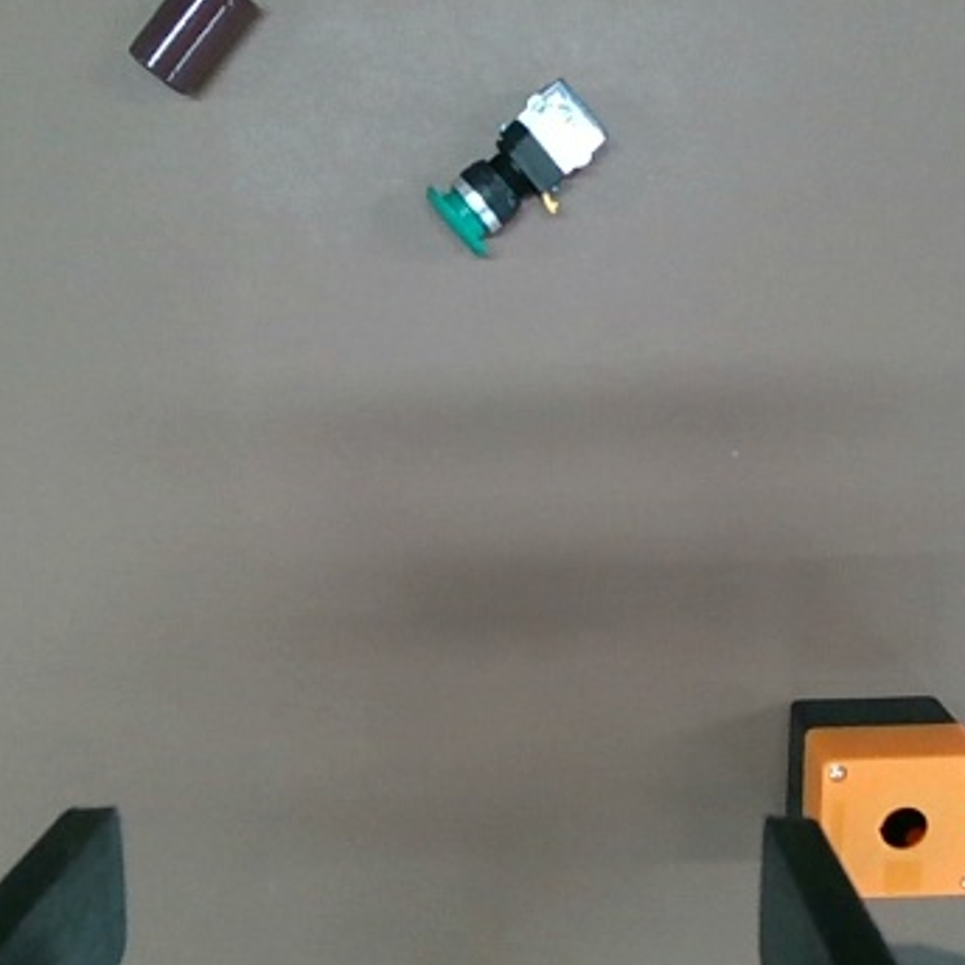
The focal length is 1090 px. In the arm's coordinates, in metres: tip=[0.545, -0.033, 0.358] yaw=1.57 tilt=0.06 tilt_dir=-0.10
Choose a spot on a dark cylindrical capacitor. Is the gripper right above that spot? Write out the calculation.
Dark cylindrical capacitor: pixel (194, 29)
Going straight down, the gripper lands at: (497, 433)
Gap right in the image ≈ -0.125 m
Gap up in the image ≈ 0.181 m
Image right, in the arm's axes = (cos(yaw), sin(yaw)) = (cos(1.57), sin(1.57)) = (0.001, 1.000)
Image up, in the arm's axes = (-sin(yaw), cos(yaw)) = (-1.000, 0.001)
Move = gap right * image right + gap up * image up = -0.125 * (0.001, 1.000) + 0.181 * (-1.000, 0.001) = (-0.181, -0.125) m
Target = tip + move = (0.545, -0.033) + (-0.181, -0.125) = (0.364, -0.158) m
Length of the move = sqrt((-0.181)^2 + (-0.125)^2) = 0.220 m
Lined up (within 0.02 m)? 0.220 >= 0.02, so no
